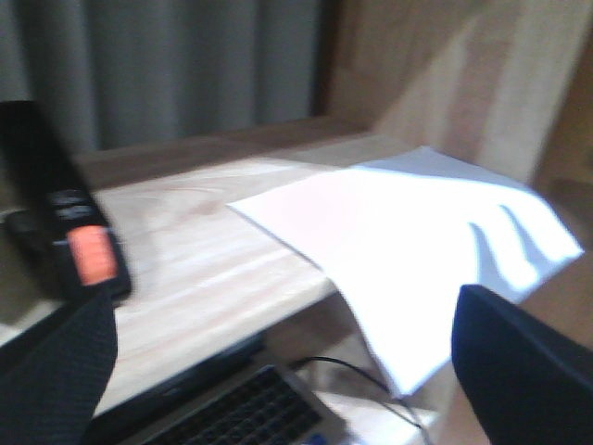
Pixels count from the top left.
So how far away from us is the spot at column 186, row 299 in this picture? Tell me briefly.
Looks like 272 mm.

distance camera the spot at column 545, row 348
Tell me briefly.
Its depth is about 78 mm.

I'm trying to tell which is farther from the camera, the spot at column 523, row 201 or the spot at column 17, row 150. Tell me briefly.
The spot at column 523, row 201 is more distant.

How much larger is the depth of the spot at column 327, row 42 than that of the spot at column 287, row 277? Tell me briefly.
Approximately 373 mm.

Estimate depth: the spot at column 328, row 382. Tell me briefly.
The spot at column 328, row 382 sits about 642 mm away.

